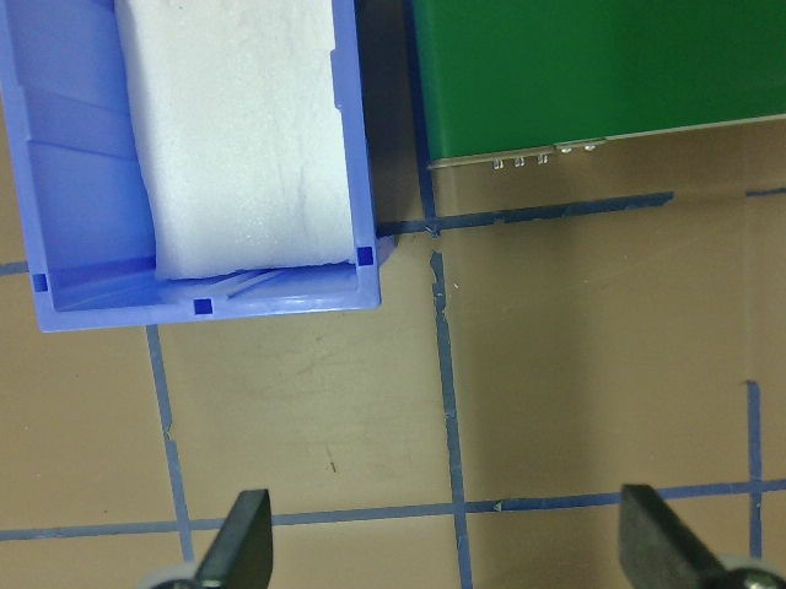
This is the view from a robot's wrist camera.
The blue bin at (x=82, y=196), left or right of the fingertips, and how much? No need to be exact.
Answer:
Looks like 21 cm to the left.
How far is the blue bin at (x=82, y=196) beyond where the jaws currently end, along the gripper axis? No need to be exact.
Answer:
21 cm forward.
